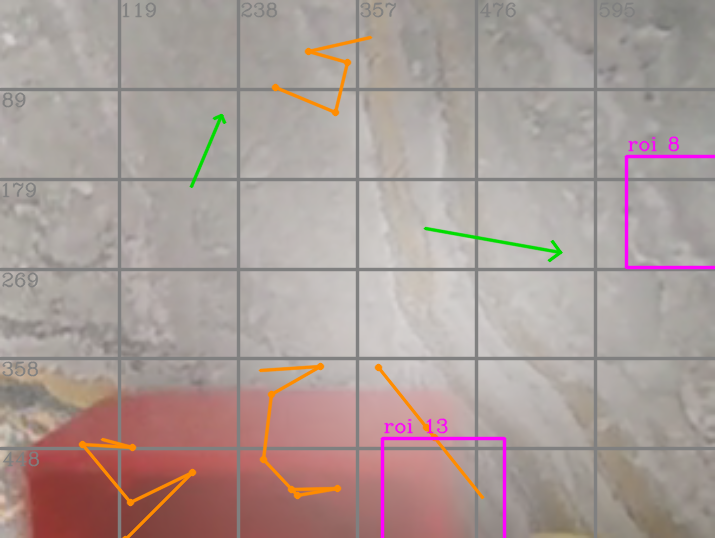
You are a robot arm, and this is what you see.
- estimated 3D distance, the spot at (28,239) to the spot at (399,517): 4.7 cm
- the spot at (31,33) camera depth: 9.9 cm
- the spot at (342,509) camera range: 8.0 cm
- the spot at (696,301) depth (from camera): 9.3 cm
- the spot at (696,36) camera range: 9.0 cm
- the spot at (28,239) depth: 10.2 cm
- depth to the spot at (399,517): 8.0 cm
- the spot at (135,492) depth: 8.0 cm
